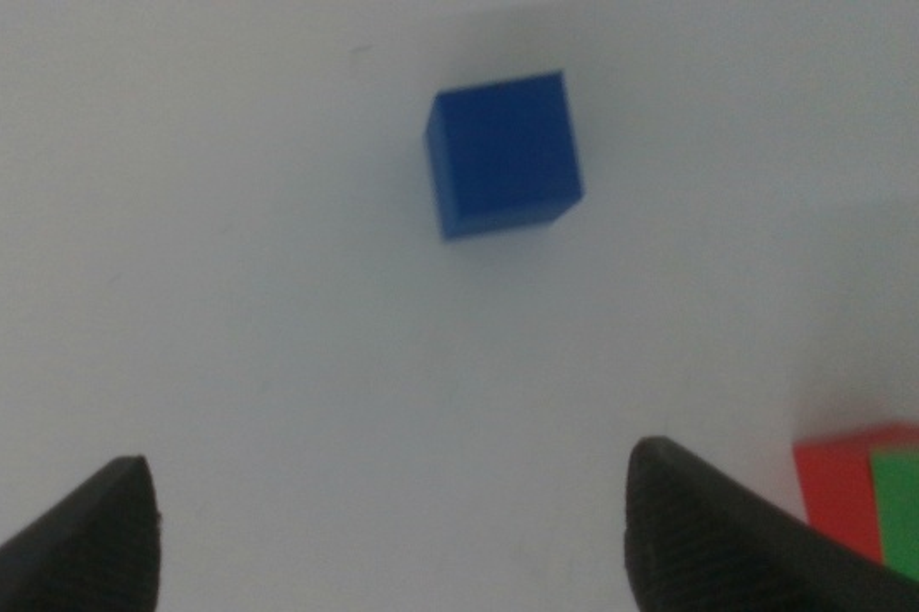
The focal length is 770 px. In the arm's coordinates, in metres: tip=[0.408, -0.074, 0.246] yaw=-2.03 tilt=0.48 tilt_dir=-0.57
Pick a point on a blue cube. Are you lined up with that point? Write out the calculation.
Blue cube: at (501, 141)
Where the gripper would land: (361, 437)
Gap right in the image ≈ 0.055 m
Gap up in the image ≈ 0.112 m
Image right, in the arm's axes = (cos(yaw), sin(yaw)) = (cos(-2.03), sin(-2.03)) = (-0.443, -0.896)
Image up, in the arm's axes = (-sin(yaw), cos(yaw)) = (0.896, -0.443)
Move = gap right × image right + gap up × image up = 0.055 × (-0.443, -0.896) + 0.112 × (0.896, -0.443) = (0.076, -0.099) m
New position = tip + move = (0.408, -0.074) + (0.076, -0.099) = (0.484, -0.173) m
Length of the move = √(0.076² + (-0.099)²) = 0.125 m
Lined up (within 0.02 m)? 0.125 ≥ 0.02, so no
